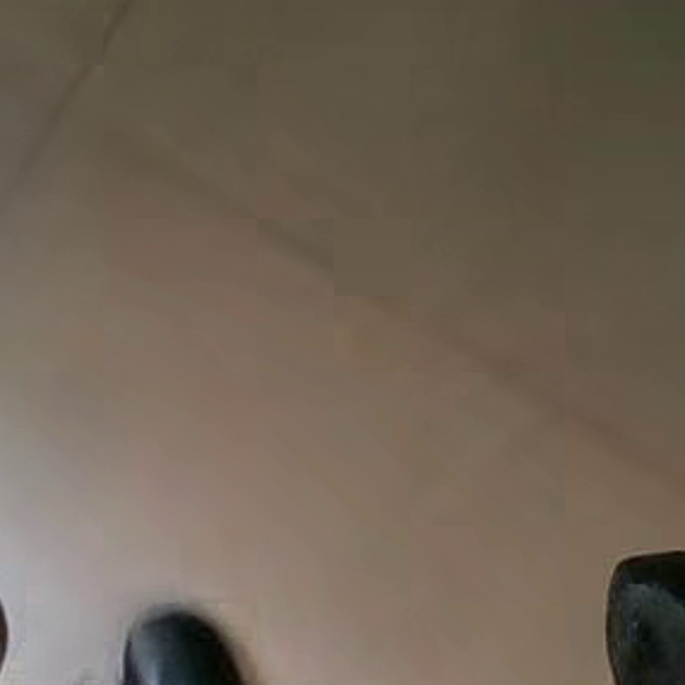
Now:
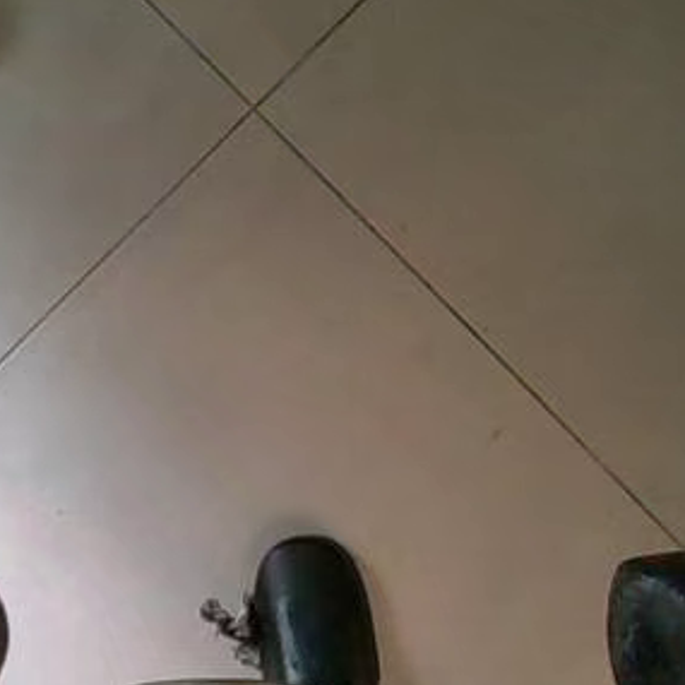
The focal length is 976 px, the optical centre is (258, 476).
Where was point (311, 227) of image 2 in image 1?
[138, 204]
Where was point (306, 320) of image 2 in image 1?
[154, 292]
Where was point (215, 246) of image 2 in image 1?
[54, 243]
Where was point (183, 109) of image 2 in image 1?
out of view
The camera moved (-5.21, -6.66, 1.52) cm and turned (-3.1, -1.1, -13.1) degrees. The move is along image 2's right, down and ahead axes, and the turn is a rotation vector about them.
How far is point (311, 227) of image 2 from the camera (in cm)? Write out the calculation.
Match in image 1: (138, 204)
Lens distortion: small
Corrected for the turn = (138, 204) rotated by (3.1, 1.1, 13.1) degrees = (227, 129)
Parallax in y = 129 - 227 = -98 px
Pixels from centre = 129 - 476 = -347 px
Depth = (focal length * move down - pixels from centre * move ahead) / parallax = (976 * (-6.66) - (-347) * 1.52) / (-98) = (-6500.16 - (-527.44)) / (-98) = -5972.72 / (-98) = 60.9 cm
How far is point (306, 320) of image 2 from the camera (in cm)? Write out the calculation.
Match in image 1: (154, 292)
Lens distortion: small
Corrected for the turn = (154, 292) rotated by (3.1, 1.1, 13.1) degrees = (223, 220)
Parallax in y = 220 - 320 = -100 px
Pixels from centre = 220 - 476 = -256 px
Depth = (focal length * move down - pixels from centre * move ahead) / parallax = (976 * (-6.66) - (-256) * 1.52) / (-100) = (-6500.16 - (-389.12)) / (-100) = -6111.04 / (-100) = 61.1 cm
